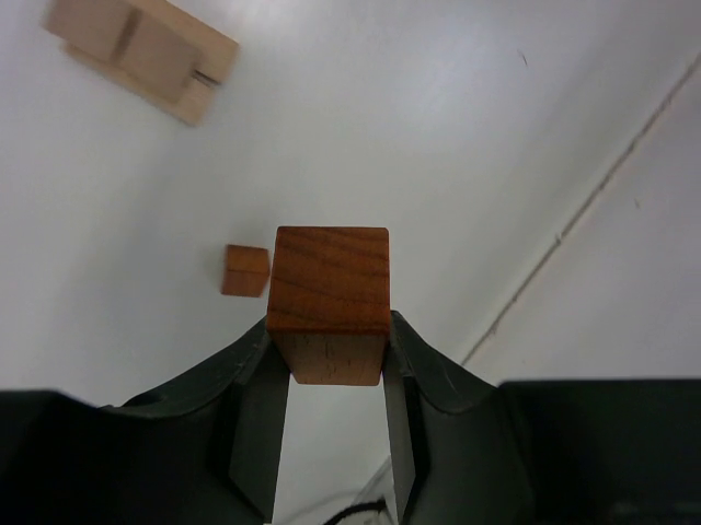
which is nearer, the surface at (461, 234) or the pale wood blocks at (142, 49)
Tell me briefly. Should be the pale wood blocks at (142, 49).
Can you estimate how far the surface at (667, 266) is from the pale wood blocks at (142, 49)? Answer in a sentence. That's roughly 18.5 inches.
Compute the depth of the surface at (110, 288) in camera coordinates. Answer in a sentence. It's about 11.8 inches away.
Give the 3D distance separating the surface at (608, 147) and the reddish-brown wood block at (330, 279). Tell me briefly. Around 13.1 inches, point to point.
I want to know how far the reddish-brown wood block at (330, 279) is from the camera. Tell me briefly. Roughly 4.2 inches from the viewpoint.
which is nearer, the surface at (608, 147) or the surface at (182, 91)
Tell me briefly. The surface at (182, 91), I think.
